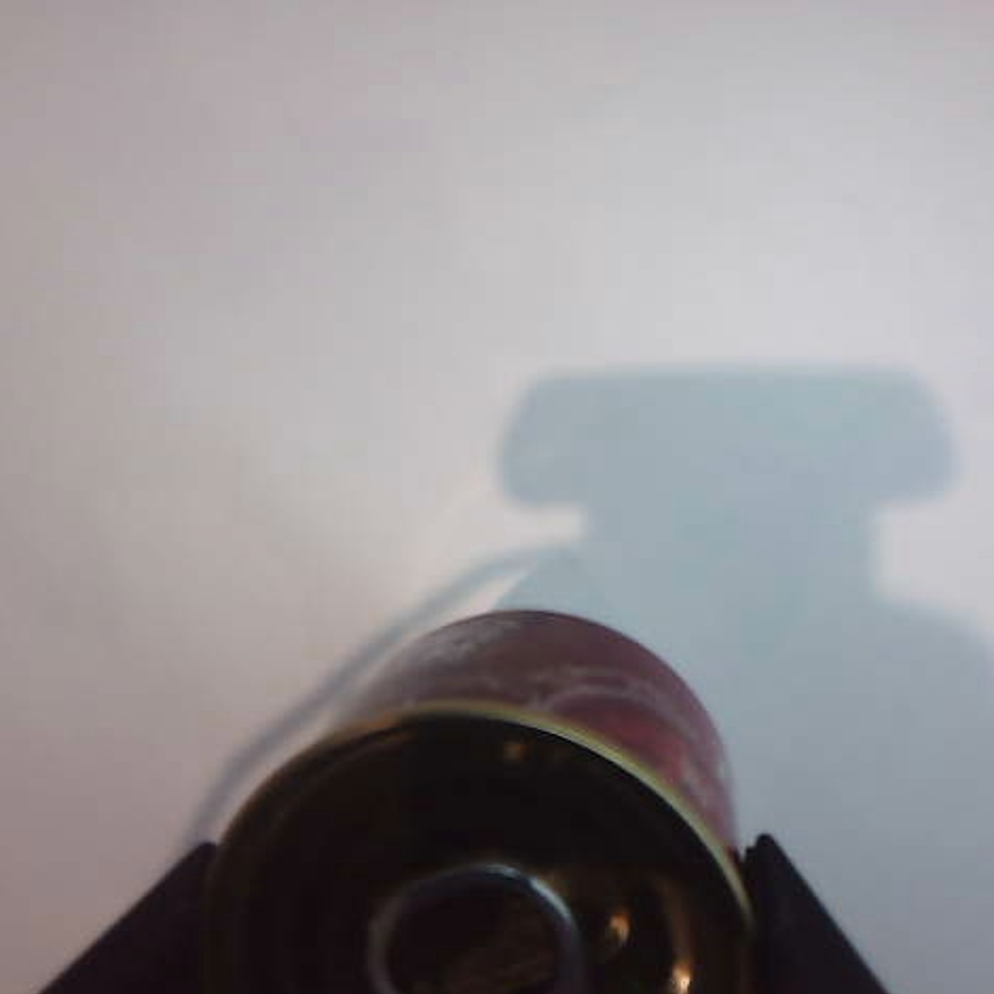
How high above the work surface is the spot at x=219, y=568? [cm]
Roughly 0.0cm.
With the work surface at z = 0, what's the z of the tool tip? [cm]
Roughly 8.9cm.
